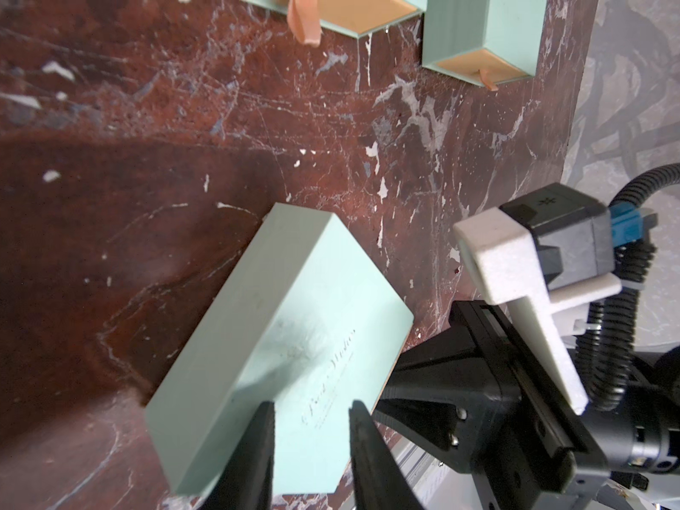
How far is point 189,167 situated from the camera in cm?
9.5

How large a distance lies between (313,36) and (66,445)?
15.4 cm

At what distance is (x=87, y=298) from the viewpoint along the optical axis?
0.081 metres

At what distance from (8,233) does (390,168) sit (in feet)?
0.552

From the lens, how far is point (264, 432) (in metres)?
0.077

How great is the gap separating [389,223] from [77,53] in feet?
0.526

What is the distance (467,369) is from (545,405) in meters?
0.034

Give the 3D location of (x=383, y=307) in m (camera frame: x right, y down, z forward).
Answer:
(0.020, 0.023, 0.136)

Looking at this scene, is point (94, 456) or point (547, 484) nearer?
point (94, 456)

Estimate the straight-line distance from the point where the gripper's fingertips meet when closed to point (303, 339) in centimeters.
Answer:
2.3

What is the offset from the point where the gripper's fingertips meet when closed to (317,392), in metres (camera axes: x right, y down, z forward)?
(0.001, 0.000, 0.016)

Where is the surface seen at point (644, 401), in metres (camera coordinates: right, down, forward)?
(0.145, 0.066, 0.152)

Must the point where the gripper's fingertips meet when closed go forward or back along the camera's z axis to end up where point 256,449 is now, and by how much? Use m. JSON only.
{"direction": "back", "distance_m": 0.024}

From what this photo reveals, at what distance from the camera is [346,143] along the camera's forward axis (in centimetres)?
14.8

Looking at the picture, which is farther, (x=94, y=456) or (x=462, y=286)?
(x=462, y=286)

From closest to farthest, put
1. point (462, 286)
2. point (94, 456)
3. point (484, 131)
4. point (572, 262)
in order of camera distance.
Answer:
point (94, 456) < point (572, 262) < point (484, 131) < point (462, 286)

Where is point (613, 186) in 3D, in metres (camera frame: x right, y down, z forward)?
(0.470, -0.111, 0.547)

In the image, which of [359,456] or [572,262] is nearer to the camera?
[359,456]

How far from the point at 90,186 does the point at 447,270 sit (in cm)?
26.0

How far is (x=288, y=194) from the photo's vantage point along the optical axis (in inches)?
5.06

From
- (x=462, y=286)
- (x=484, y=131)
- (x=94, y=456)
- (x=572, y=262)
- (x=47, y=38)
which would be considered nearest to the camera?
(x=47, y=38)

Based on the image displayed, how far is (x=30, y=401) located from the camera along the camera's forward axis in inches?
2.97

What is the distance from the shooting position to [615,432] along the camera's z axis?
14.6 cm

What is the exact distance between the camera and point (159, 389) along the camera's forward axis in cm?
10.1

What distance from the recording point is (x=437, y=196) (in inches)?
9.04

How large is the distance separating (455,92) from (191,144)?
198 mm

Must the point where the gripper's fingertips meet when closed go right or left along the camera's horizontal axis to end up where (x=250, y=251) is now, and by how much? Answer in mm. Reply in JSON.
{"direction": "left", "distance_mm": 28}
